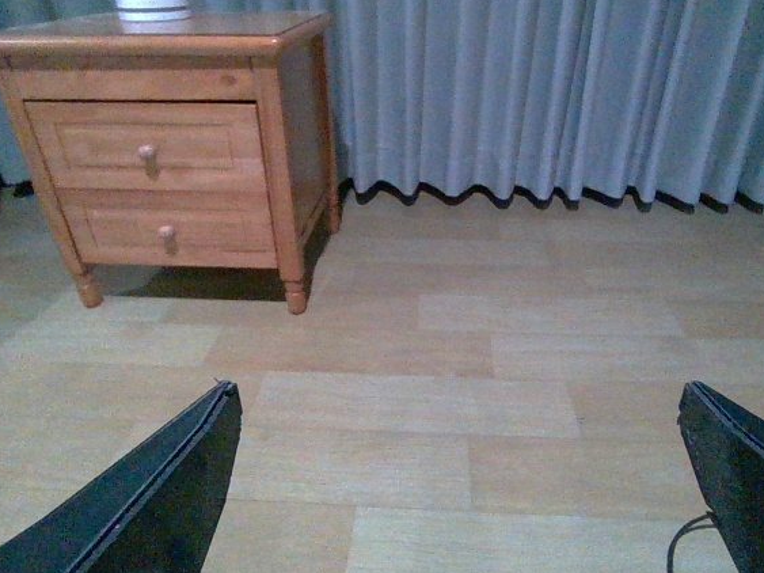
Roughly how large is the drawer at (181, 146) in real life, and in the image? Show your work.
True span ≈ 34.9 cm
Endpoints: (39, 145), (259, 147)
Apparent span = sqrt((259 - 39)^2 + (147 - 145)^2) = 220 px
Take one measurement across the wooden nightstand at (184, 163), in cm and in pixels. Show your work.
True span ≈ 56.2 cm
Endpoints: (29, 166), (334, 162)
Apparent span = sqrt((334 - 29)^2 + (166 - 162)^2) = 305 px
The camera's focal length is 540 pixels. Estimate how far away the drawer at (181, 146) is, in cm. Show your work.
Depth = focal length * true span / apparent span = 540 * 34.9 / 220 = 85.7 cm
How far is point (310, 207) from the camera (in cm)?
102.9
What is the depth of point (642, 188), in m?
1.305
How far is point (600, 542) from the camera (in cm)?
65.5
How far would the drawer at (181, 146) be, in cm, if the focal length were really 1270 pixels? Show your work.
Depth = focal length * true span / apparent span = 1270 * 34.9 / 220 = 201.5 cm
